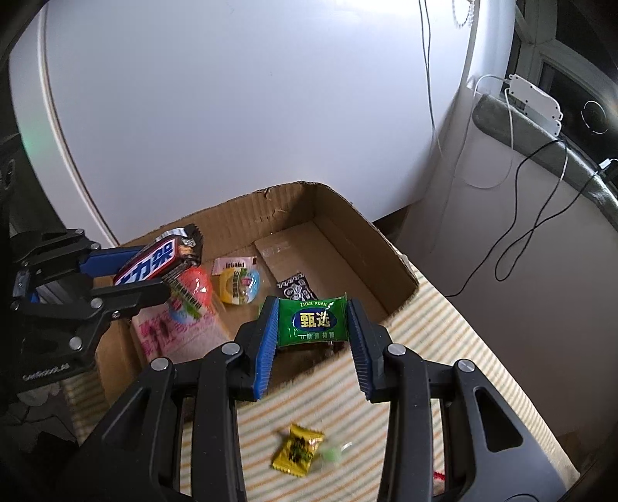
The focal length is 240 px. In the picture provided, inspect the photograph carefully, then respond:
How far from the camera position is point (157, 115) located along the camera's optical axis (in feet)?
0.514

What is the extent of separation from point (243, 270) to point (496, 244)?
1.704 feet

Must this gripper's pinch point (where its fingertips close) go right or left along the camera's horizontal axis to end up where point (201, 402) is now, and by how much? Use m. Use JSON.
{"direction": "left", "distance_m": 0.032}

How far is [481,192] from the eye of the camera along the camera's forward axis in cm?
41.2

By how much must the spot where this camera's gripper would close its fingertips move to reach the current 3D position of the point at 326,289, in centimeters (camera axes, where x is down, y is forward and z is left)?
(0.9, 10.5, -1.4)

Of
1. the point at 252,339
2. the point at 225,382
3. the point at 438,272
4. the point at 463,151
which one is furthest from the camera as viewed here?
the point at 438,272

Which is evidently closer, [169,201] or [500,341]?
[169,201]

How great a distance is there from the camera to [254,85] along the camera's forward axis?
0.191 m

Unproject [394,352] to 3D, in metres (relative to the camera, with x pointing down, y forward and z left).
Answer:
(0.039, 0.076, -0.030)

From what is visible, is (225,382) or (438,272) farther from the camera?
(438,272)

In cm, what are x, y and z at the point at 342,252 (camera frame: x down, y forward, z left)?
(1.0, 26.2, -3.5)

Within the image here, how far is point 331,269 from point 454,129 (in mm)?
429

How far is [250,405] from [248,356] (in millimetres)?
128

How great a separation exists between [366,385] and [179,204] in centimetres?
25.0

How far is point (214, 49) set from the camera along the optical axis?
0.143 metres

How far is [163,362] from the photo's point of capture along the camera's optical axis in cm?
6.4

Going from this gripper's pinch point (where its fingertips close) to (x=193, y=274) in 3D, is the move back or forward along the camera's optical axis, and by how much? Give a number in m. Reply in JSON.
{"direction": "forward", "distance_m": 0.034}

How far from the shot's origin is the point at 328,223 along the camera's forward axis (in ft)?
0.900

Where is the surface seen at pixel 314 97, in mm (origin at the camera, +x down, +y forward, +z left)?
(-168, 236, -4)

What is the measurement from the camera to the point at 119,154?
15.5cm

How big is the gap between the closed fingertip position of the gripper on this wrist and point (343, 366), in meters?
0.096

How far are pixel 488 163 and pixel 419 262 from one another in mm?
361

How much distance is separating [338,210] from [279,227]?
0.245ft

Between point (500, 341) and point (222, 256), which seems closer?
point (222, 256)

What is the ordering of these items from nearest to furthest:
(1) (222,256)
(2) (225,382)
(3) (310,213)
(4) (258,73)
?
1. (2) (225,382)
2. (4) (258,73)
3. (1) (222,256)
4. (3) (310,213)

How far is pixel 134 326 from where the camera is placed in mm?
156

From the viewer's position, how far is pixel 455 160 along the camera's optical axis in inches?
17.26
